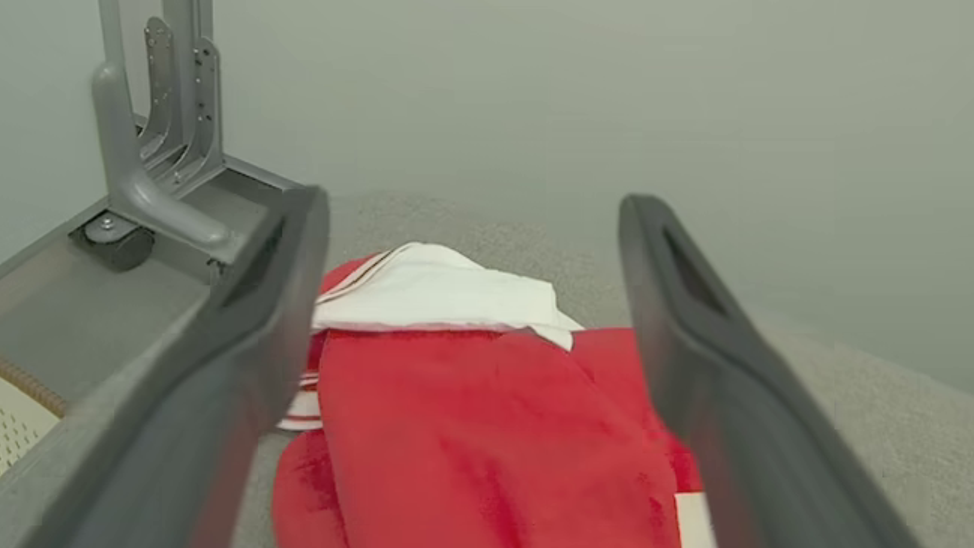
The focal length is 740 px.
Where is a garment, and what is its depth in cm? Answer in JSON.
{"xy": [473, 503], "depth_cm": 23.2}
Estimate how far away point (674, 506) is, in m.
0.260
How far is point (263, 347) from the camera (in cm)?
7.9
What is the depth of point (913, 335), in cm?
69.3
